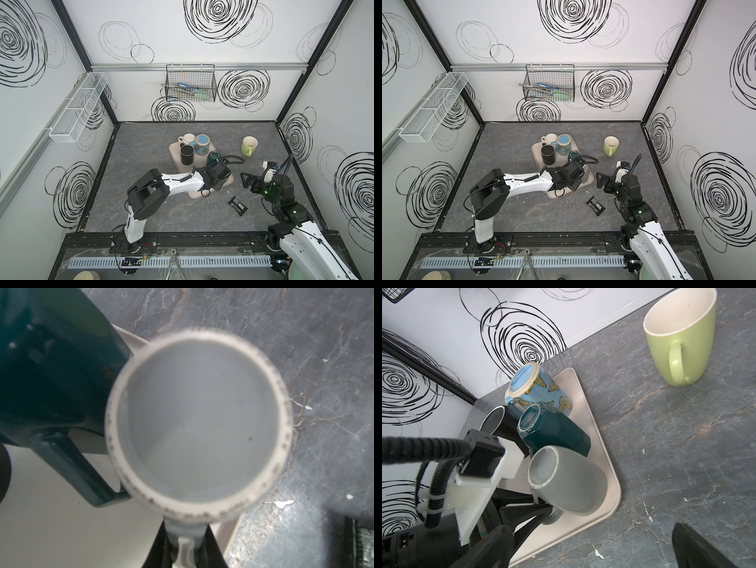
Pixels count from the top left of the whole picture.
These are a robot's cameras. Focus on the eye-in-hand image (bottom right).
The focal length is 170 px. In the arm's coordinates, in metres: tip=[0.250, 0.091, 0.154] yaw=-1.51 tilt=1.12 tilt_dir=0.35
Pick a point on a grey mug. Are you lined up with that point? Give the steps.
Grey mug: at (567, 479)
Where the gripper would land, going straight down: (653, 542)
Gap right in the picture ≈ -0.069 m
Gap up in the picture ≈ 0.061 m
Picture right, in the arm's axes = (cos(yaw), sin(yaw)) = (cos(-1.51), sin(-1.51)) = (0.061, -0.998)
Picture up, in the arm's axes = (-sin(yaw), cos(yaw)) = (0.998, 0.061)
Move = gap right * picture right + gap up * picture up = -0.069 * (0.061, -0.998) + 0.061 * (0.998, 0.061) = (0.057, 0.073) m
Target = tip + move = (0.250, 0.091) + (0.057, 0.073) = (0.307, 0.164) m
Length of the move = sqrt(0.057^2 + 0.073^2) = 0.093 m
Lined up (within 0.02 m)? 0.093 >= 0.02, so no
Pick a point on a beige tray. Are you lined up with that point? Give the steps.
Beige tray: at (588, 413)
Where the gripper would land, going straight down: (653, 542)
Gap right in the picture ≈ -0.089 m
Gap up in the picture ≈ 0.224 m
Picture right, in the arm's axes = (cos(yaw), sin(yaw)) = (cos(-1.51), sin(-1.51)) = (0.061, -0.998)
Picture up, in the arm's axes = (-sin(yaw), cos(yaw)) = (0.998, 0.061)
Move = gap right * picture right + gap up * picture up = -0.089 * (0.061, -0.998) + 0.224 * (0.998, 0.061) = (0.218, 0.102) m
Target = tip + move = (0.250, 0.091) + (0.218, 0.102) = (0.468, 0.193) m
Length of the move = sqrt(0.218^2 + 0.102^2) = 0.241 m
Lined up (within 0.02 m)? 0.241 >= 0.02, so no
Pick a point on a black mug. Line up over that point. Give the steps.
Black mug: at (497, 423)
Where the gripper would land, going straight down: (653, 542)
Gap right in the picture ≈ -0.244 m
Gap up in the picture ≈ 0.199 m
Picture right, in the arm's axes = (cos(yaw), sin(yaw)) = (cos(-1.51), sin(-1.51)) = (0.061, -0.998)
Picture up, in the arm's axes = (-sin(yaw), cos(yaw)) = (0.998, 0.061)
Move = gap right * picture right + gap up * picture up = -0.244 * (0.061, -0.998) + 0.199 * (0.998, 0.061) = (0.184, 0.256) m
Target = tip + move = (0.250, 0.091) + (0.184, 0.256) = (0.434, 0.347) m
Length of the move = sqrt(0.184^2 + 0.256^2) = 0.315 m
Lined up before the move (within 0.02 m)? 0.315 >= 0.02, so no
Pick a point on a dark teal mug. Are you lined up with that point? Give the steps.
Dark teal mug: at (555, 429)
Where the gripper would land, going straight down: (653, 542)
Gap right in the picture ≈ -0.091 m
Gap up in the picture ≈ 0.133 m
Picture right, in the arm's axes = (cos(yaw), sin(yaw)) = (cos(-1.51), sin(-1.51)) = (0.061, -0.998)
Picture up, in the arm's axes = (-sin(yaw), cos(yaw)) = (0.998, 0.061)
Move = gap right * picture right + gap up * picture up = -0.091 * (0.061, -0.998) + 0.133 * (0.998, 0.061) = (0.127, 0.099) m
Target = tip + move = (0.250, 0.091) + (0.127, 0.099) = (0.377, 0.190) m
Length of the move = sqrt(0.127^2 + 0.099^2) = 0.161 m
Lined up (within 0.02 m)? 0.161 >= 0.02, so no
